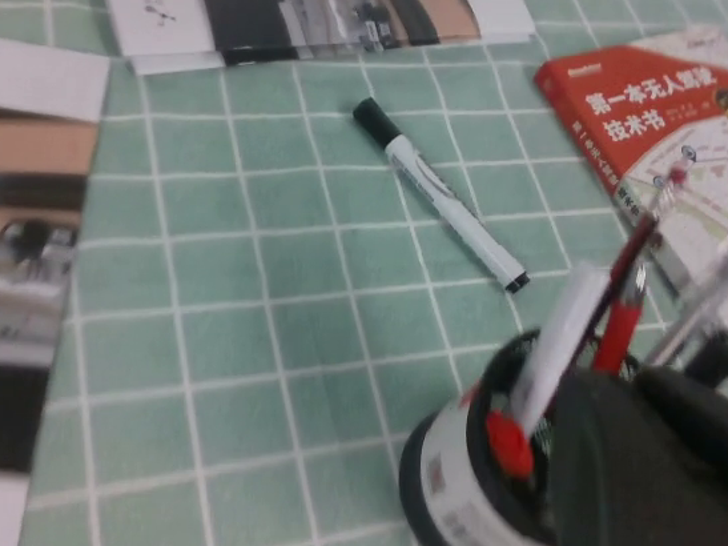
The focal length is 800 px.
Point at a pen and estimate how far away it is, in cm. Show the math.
Location: (441, 195)
Edges: (358, 106), (521, 287)
Size in the image = sqrt((521 - 358)^2 + (287 - 106)^2) = 244 px
Actual size ≈ 14.8 cm
Depth = focal length * actual size / size in the image = 800 * 14.8 / 244 = 48.5 cm
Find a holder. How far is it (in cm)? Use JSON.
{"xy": [462, 489], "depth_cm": 33.3}
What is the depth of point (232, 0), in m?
0.52
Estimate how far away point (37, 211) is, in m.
0.42
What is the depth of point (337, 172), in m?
0.48
